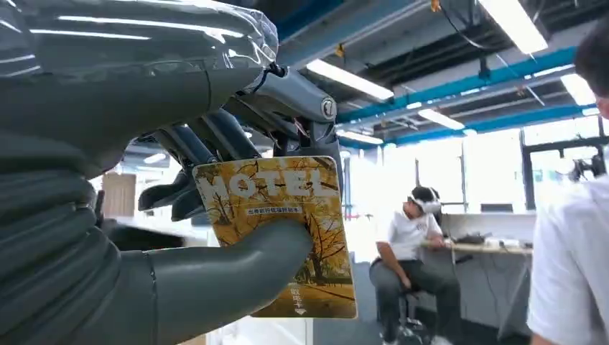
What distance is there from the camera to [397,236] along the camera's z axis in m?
2.46

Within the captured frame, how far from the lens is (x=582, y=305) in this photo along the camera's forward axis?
1.678 ft

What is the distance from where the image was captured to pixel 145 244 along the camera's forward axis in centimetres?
96.8
